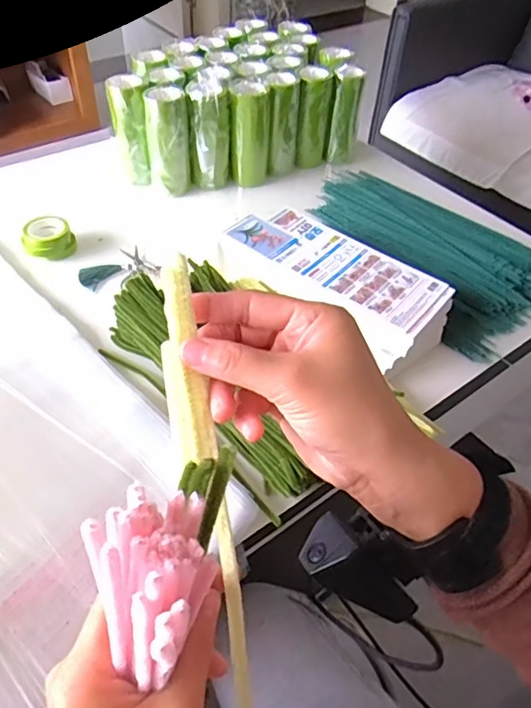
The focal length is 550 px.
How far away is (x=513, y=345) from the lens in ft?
2.249

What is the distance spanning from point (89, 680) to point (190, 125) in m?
0.789

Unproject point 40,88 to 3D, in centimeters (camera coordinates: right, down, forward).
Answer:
(-93.5, -110.3, 227.7)

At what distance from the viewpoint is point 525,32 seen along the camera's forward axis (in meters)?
1.907

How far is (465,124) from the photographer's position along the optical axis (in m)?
1.625

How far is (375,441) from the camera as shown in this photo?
235 mm

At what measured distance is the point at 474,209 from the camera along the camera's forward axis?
0.923 metres

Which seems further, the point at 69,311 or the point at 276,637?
the point at 69,311

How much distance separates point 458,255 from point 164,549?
2.306ft

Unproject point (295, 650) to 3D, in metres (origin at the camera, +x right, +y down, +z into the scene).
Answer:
(0.028, 0.280, 0.518)

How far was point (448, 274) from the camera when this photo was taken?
2.458 feet

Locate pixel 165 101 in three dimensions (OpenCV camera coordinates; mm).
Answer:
(-145, -365, 795)

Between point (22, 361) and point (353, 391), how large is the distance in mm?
486

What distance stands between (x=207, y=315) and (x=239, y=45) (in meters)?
0.883

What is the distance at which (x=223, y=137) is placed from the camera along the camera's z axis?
0.855 m

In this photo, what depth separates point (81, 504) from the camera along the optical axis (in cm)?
50.1

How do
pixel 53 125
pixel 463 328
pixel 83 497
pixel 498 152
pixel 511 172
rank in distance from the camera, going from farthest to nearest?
pixel 53 125
pixel 498 152
pixel 511 172
pixel 463 328
pixel 83 497

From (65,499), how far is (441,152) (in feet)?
4.580

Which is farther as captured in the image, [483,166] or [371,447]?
[483,166]

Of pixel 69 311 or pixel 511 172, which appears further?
pixel 511 172

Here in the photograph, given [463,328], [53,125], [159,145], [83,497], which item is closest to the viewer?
[83,497]

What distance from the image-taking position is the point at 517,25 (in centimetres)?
192.5

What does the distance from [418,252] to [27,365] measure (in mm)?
538
